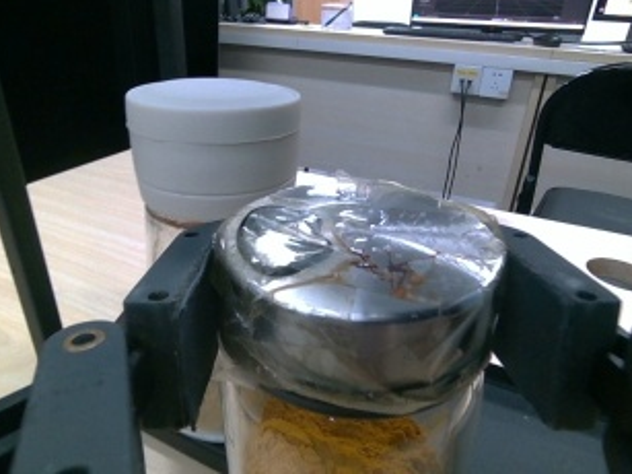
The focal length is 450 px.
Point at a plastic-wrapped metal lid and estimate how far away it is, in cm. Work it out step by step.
Pixel: (359, 262)
Endpoints: (215, 267), (493, 317)
Apparent span = sqrt((493 - 215)**2 + (317 - 267)**2) = 282 px
Actual span ~ 4.8 cm
Depth = focal length * actual span / apparent span = 450 * 4.8 / 282 = 7.7 cm
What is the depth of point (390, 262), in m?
0.077
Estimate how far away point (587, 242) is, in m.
0.406
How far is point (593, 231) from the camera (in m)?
0.423
